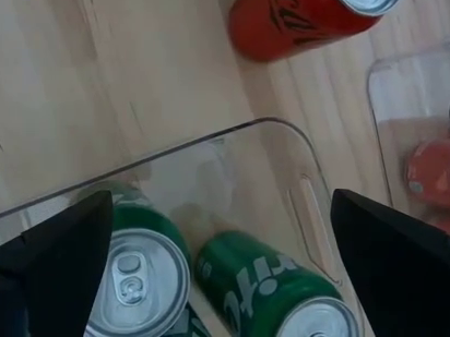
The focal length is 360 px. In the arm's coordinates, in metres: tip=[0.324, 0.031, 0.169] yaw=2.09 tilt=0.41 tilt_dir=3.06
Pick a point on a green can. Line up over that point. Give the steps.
Green can: pixel (272, 299)
Going straight down, the gripper lands at: (141, 158)
Offset right in the image ≈ 0.058 m
Offset up in the image ≈ -0.070 m
Image right, in the arm's axes = (cos(yaw), sin(yaw)) = (cos(2.09), sin(2.09)) = (-0.496, 0.868)
Image up, in the arm's axes = (-sin(yaw), cos(yaw)) = (-0.868, -0.496)
Move = offset right * image right + offset up * image up = 0.058 * (-0.496, 0.868) + (-0.070) * (-0.868, -0.496) = (0.032, 0.085) m
New position = tip + move = (0.324, 0.031) + (0.032, 0.085) = (0.356, 0.116) m
Length of the move = sqrt(0.032^2 + 0.085^2) = 0.091 m
Lined up already (within 0.02 m)? 0.091 >= 0.02, so no
